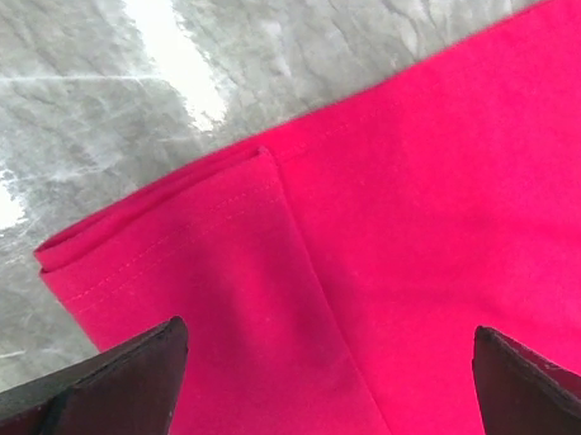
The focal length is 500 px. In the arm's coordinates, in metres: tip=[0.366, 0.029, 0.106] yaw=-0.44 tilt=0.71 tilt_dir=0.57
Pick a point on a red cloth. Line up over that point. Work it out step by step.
Red cloth: at (500, 187)
Going straight down, the gripper lands at: (256, 262)
Error right in the picture ≈ 0.132 m
Error up in the picture ≈ 0.029 m
Picture right, in the arm's axes = (cos(yaw), sin(yaw)) = (cos(-0.44), sin(-0.44)) = (0.905, -0.426)
Picture up, in the arm's axes = (-sin(yaw), cos(yaw)) = (0.426, 0.905)
Move = error right * picture right + error up * picture up = 0.132 * (0.905, -0.426) + 0.029 * (0.426, 0.905) = (0.132, -0.030) m
Goal = tip + move = (0.366, 0.029) + (0.132, -0.030) = (0.498, -0.001) m
Distance to move = sqrt(0.132^2 + (-0.030)^2) = 0.135 m
Lined up to begin with (within 0.02 m)? 0.135 >= 0.02, so no
